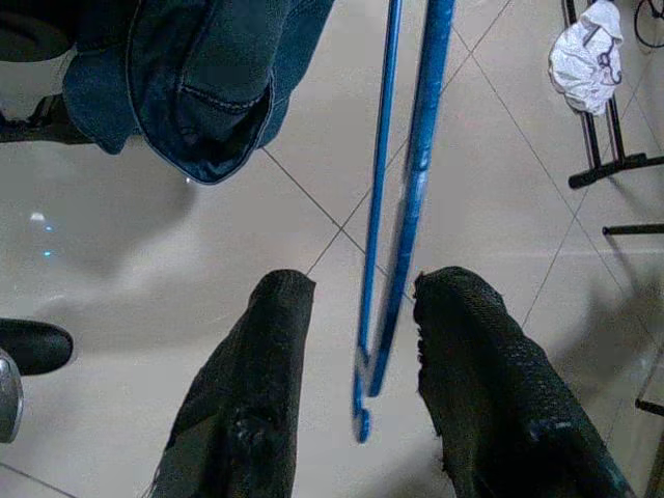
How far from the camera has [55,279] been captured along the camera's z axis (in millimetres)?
554

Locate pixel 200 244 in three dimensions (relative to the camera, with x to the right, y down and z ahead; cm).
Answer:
(-20.1, 0.0, 64.2)

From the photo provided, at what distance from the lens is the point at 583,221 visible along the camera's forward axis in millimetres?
1105

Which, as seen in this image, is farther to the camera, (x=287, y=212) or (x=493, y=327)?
(x=287, y=212)

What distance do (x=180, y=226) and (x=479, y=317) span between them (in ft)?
2.004

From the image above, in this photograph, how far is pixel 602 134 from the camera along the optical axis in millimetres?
1146

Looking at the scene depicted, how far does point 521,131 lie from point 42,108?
0.946m

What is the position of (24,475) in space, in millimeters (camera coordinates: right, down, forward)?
(-389, 293, 533)

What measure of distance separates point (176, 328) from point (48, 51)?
441mm

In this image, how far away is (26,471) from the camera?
1.752ft

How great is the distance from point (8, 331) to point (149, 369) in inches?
7.03

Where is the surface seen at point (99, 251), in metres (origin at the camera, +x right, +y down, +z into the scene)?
(-0.323, 0.010, 0.580)

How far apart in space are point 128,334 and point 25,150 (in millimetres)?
275

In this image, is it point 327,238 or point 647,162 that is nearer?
point 327,238

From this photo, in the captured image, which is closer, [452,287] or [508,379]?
[508,379]

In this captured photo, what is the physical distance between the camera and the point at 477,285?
0.092 metres

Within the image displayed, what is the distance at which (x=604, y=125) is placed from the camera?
1153mm

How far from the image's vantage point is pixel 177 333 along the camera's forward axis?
2.040ft

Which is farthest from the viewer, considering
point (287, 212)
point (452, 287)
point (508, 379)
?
point (287, 212)

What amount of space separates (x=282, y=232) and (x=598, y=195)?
0.931 m

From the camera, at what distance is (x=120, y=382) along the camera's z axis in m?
0.588

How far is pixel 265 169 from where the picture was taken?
69.1 centimetres

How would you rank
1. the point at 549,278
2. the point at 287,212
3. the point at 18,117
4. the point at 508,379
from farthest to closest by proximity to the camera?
the point at 549,278
the point at 287,212
the point at 18,117
the point at 508,379
